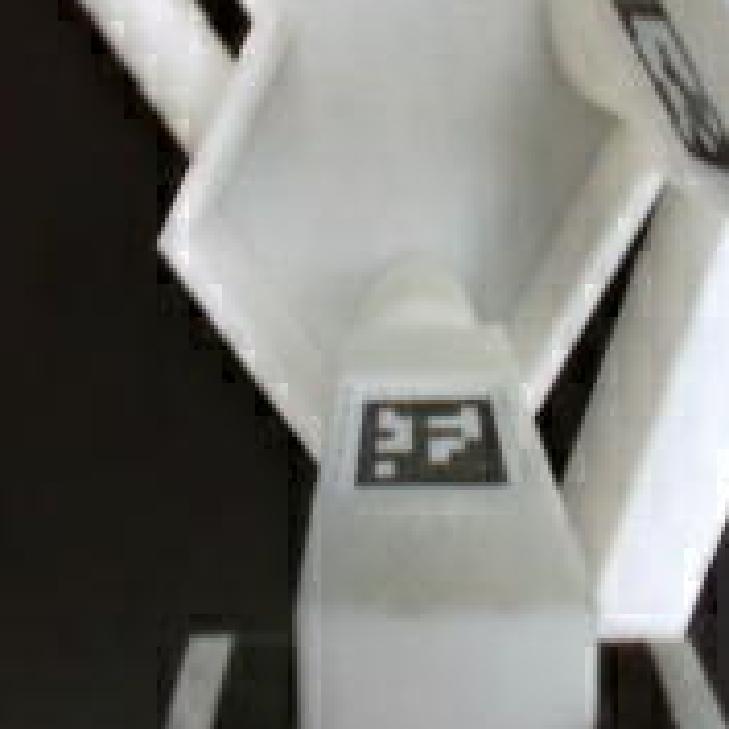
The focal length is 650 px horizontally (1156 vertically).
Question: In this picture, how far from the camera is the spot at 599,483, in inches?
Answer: The camera is 6 in from the spot at 599,483.

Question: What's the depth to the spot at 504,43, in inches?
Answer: Roughly 6 in from the viewpoint.

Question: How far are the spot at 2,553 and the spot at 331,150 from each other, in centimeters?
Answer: It comes to 10 cm.

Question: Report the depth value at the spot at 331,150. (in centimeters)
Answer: It's 15 cm away.

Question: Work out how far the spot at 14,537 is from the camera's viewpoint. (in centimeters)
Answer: Somewhere near 17 cm.

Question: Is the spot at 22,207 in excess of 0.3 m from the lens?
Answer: No

